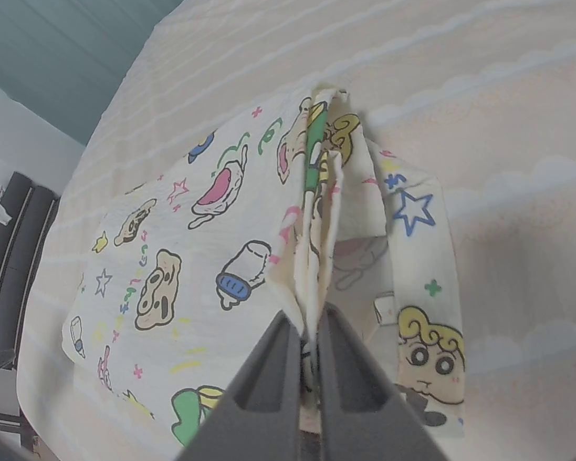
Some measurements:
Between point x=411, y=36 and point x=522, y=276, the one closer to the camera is point x=522, y=276.
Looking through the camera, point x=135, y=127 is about 443 mm away.
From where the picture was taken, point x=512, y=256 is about 106 mm away.
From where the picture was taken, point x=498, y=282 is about 107 mm away.
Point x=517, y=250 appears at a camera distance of 105 mm.
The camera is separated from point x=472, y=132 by 131 mm.
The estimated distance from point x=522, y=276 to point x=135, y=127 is 561 mm.
